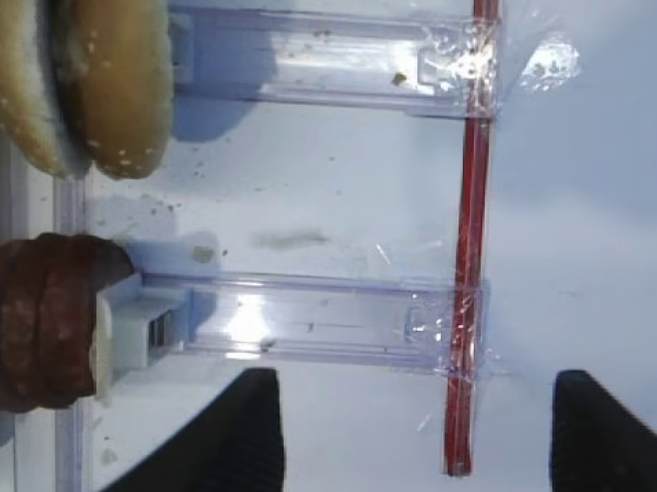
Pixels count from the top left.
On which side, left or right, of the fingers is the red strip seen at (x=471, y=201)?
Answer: right
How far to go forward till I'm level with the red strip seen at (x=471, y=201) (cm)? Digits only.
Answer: 16
